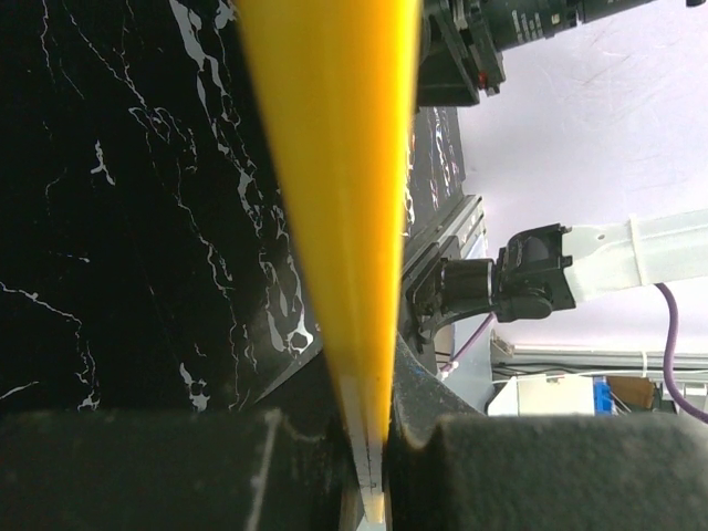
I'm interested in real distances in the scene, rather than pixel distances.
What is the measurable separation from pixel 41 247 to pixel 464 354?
0.555 meters

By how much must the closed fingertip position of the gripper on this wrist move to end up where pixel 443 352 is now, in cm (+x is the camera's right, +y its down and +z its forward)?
(10.2, 8.4, 41.3)

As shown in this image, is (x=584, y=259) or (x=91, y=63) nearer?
(x=91, y=63)

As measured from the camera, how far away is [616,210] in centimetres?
71.3

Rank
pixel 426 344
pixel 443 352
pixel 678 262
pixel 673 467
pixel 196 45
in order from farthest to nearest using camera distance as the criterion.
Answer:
pixel 443 352 > pixel 426 344 > pixel 678 262 > pixel 196 45 > pixel 673 467

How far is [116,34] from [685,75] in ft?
2.313

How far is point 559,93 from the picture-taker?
68.4 centimetres

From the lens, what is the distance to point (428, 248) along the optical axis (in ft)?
1.768

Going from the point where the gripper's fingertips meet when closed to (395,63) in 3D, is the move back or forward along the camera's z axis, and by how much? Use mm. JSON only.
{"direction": "back", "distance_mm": 112}

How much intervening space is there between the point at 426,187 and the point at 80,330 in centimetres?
42.7

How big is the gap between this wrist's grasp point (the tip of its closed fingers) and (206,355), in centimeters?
10.6

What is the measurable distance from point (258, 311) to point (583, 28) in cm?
63.4

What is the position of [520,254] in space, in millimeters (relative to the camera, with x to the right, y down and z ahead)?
(173, -11, 486)

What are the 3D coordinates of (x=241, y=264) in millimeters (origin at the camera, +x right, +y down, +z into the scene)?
(-57, 0, 249)

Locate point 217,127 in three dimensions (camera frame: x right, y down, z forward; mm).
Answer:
(-66, -67, 238)

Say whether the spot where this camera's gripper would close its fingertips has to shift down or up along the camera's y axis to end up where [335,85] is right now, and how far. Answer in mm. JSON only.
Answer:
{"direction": "up", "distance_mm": 33}

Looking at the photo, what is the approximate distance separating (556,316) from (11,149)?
812 mm

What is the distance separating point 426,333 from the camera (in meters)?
0.495

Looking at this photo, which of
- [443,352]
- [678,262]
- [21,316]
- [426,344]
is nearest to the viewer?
[21,316]

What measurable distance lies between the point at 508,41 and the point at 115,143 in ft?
0.842

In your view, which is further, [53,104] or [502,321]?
[502,321]

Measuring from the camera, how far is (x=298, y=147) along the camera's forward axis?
0.133 feet

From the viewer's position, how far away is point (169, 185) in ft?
0.685

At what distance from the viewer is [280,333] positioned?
0.277m

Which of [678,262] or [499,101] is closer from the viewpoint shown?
[678,262]

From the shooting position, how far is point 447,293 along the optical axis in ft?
1.718

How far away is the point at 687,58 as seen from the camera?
1.994 ft
